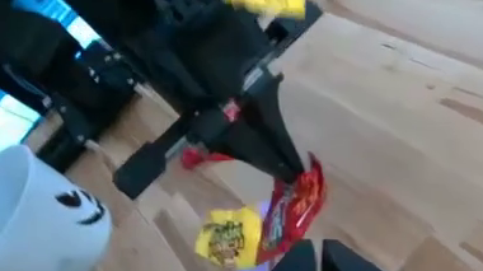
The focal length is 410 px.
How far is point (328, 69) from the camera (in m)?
0.43
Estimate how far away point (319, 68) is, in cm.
44.0
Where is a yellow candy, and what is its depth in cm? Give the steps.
Pixel: (228, 241)
Edge pixels: (223, 266), (233, 210)
Size in the image = √((233 − 223)² + (266 − 210)²) = 57 px
True size ≈ 5.5 cm
Distance = focal length × true size ÷ size in the image = 410 × 5.5 ÷ 57 = 39.6 cm
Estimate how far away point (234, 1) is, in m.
0.23
